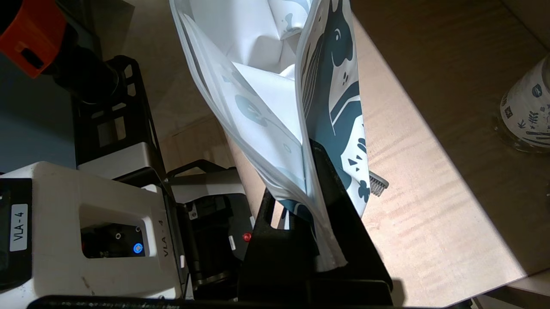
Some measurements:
Input: Tell me the distance from the camera to pixel [233, 220]. Reply in plain English.
Output: Estimated at 856 mm.
Input: Find the depth of pixel [25, 199]. Reply in plain English.
Output: 248 mm from the camera.
Input: Depth reading at pixel [507, 233]? Reply in plain English.
Output: I'd say 243 mm.
Input: Quick one: depth of pixel [426, 261]? Reply in plain English.
Output: Roughly 246 mm from the viewpoint.
Input: Taking 200 mm as the threshold, is pixel [490, 181] beyond it from the camera?
Output: yes
Input: distance from camera to pixel [368, 218]? Reply in plain English.
Output: 270 mm or so.
Input: How far back from the lens is pixel [38, 201]? Reply in plain English.
Output: I'd say 256 mm.
